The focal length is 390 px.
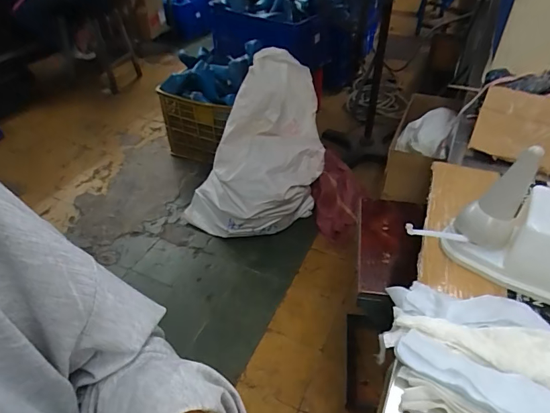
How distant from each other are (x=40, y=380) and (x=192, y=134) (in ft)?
6.165

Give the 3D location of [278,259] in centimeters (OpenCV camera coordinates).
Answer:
(1.5, 21.7, 158.9)

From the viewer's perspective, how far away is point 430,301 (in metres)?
0.476

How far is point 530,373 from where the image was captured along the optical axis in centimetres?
39.9

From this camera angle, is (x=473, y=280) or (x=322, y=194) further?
(x=322, y=194)

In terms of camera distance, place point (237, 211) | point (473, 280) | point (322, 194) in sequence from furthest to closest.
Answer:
1. point (322, 194)
2. point (237, 211)
3. point (473, 280)

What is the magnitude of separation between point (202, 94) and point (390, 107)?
4.566 ft

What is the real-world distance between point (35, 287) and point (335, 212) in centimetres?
157.3

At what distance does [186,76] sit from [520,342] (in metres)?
1.744

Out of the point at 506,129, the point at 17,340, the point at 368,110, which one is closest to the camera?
the point at 17,340

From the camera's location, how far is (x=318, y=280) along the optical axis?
151.2 centimetres

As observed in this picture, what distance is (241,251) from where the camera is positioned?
1644 mm

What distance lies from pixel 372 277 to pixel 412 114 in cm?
109.1

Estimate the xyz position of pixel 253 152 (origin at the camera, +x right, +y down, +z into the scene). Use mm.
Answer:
(-89, -222, 1604)

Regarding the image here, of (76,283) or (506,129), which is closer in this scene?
(76,283)

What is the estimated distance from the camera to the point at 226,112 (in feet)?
5.925

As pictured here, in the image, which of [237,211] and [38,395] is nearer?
[38,395]

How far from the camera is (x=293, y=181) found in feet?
4.864

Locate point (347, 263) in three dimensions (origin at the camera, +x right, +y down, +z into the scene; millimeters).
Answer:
(287, 228, 1555)

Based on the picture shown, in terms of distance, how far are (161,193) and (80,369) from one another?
1.800 metres

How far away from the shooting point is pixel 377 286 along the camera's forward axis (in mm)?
802

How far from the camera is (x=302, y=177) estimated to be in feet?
4.899

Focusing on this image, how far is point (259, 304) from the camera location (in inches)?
57.11
